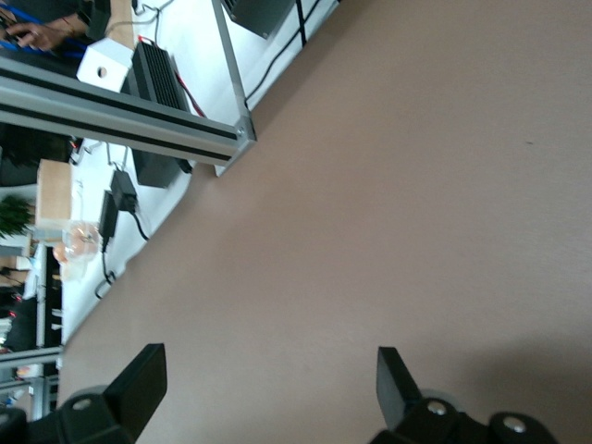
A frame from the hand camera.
1. the depth at the metal frame rail seen at <121, 109>? No need to be exact. Reply in plain English.
In camera coordinates, the metal frame rail seen at <121, 109> has a depth of 35 centimeters.
2. the depth at point <554, 102>? No need to be exact. Reply in plain English.
In camera coordinates, point <554, 102> has a depth of 20 centimeters.
3. the depth at point <194, 169>? No need to be exact. Reply in plain English.
In camera coordinates, point <194, 169> has a depth of 54 centimeters.
4. the depth at point <402, 18>? No need to be exact. Reply in plain English.
In camera coordinates, point <402, 18> has a depth of 29 centimeters.
5. the depth at point <291, 418>? No need to be exact. Reply in plain English.
In camera coordinates, point <291, 418> has a depth of 34 centimeters.
6. the depth at point <86, 321>? No need to be exact. Reply in plain English.
In camera coordinates, point <86, 321> has a depth of 97 centimeters.
